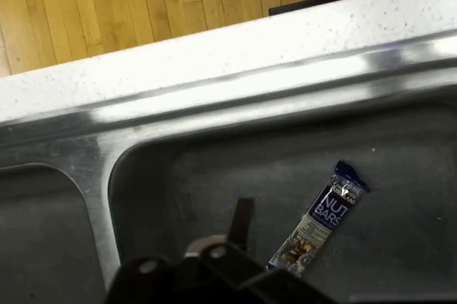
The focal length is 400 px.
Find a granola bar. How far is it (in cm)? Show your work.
Pixel: (319, 212)
Opposite edges: (304, 213), (332, 232)
Size in pixels = √((332 − 304)² + (232 − 213)²) = 34 px
True size ≈ 3.7 cm
Depth = focal length × true size / size in pixels = 400 × 3.7 / 34 = 43.5 cm
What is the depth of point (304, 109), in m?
0.33
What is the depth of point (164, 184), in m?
0.45
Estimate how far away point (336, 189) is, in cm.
43.6
